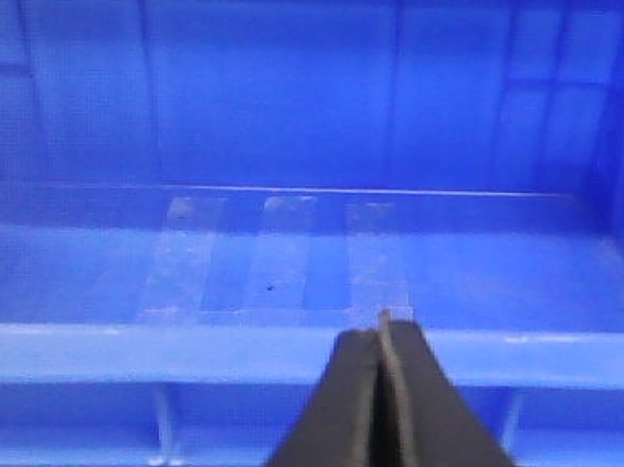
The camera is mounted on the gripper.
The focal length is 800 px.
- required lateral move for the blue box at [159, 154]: Left.
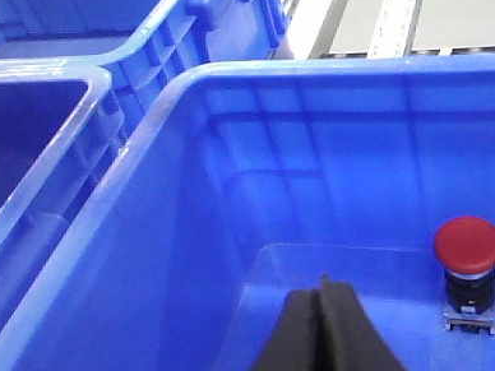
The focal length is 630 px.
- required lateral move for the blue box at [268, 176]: Left.
